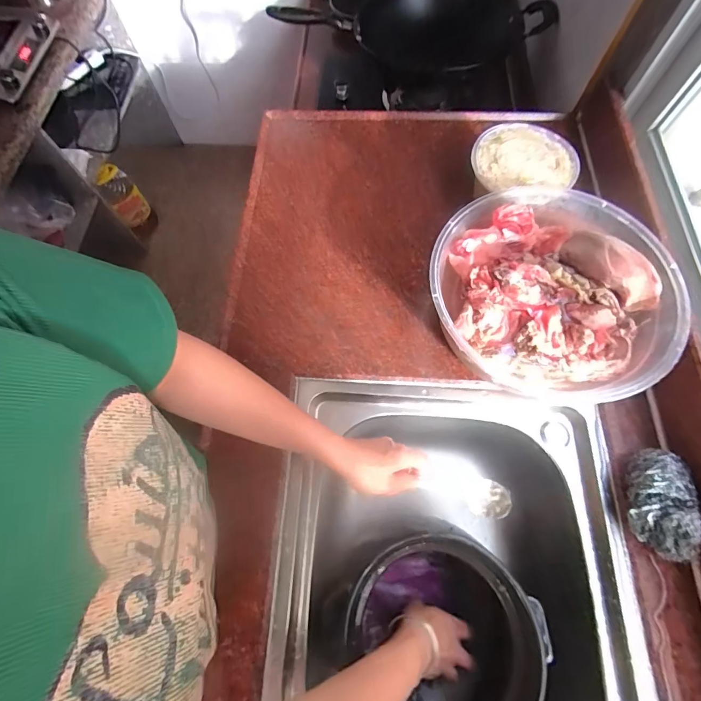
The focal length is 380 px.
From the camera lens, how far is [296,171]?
65.4 cm

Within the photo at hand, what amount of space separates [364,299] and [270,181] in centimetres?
28.6

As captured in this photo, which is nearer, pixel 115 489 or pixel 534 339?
pixel 115 489

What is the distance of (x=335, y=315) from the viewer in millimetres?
562

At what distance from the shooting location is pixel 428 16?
2.699 ft

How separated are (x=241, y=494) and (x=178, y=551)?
24.6 cm

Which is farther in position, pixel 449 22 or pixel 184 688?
pixel 449 22

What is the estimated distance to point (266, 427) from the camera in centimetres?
40.1

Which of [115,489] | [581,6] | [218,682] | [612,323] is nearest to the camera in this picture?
[115,489]

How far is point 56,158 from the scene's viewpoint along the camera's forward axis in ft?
3.474

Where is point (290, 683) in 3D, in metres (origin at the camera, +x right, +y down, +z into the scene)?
(-0.066, 0.355, 0.434)

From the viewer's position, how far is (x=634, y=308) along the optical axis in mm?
481

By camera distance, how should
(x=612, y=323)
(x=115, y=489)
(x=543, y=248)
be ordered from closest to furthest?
(x=115, y=489), (x=612, y=323), (x=543, y=248)

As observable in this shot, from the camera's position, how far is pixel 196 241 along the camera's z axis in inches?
63.11

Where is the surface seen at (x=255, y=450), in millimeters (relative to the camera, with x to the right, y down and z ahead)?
(-124, 127, 498)

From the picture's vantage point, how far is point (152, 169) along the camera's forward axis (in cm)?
161.1

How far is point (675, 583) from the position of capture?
446 mm

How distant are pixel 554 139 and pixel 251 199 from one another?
47.6 cm

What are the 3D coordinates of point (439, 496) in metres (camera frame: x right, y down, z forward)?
(0.144, 0.235, 0.648)

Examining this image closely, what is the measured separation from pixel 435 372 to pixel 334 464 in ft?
0.668

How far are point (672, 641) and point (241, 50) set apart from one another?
177.9 centimetres

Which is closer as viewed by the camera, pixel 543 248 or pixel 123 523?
pixel 123 523

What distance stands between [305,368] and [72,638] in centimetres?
38.0
